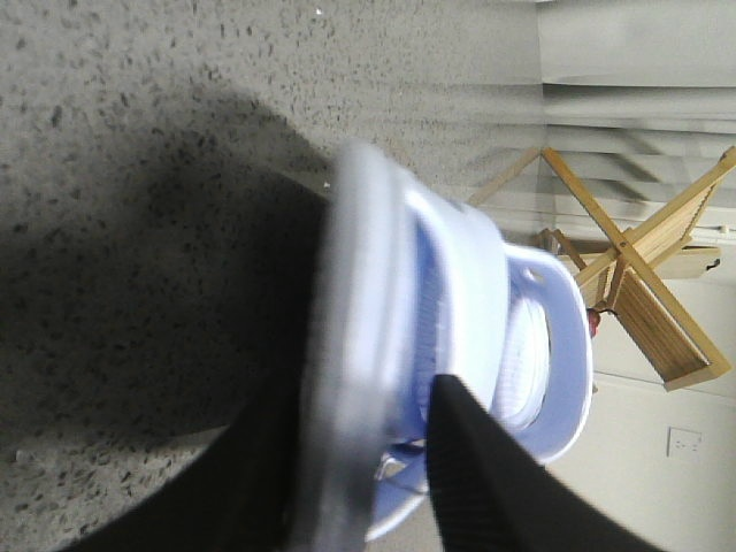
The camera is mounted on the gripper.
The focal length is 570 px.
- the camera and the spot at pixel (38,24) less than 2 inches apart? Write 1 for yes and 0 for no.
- 0
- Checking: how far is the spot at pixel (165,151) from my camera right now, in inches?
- 5.5 inches
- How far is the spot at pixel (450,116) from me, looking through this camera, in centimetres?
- 37.7 centimetres
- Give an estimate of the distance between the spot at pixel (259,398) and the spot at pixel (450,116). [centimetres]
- 31.1 centimetres
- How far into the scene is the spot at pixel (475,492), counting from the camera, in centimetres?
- 8.8 centimetres
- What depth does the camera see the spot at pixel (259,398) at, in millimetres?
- 98 millimetres
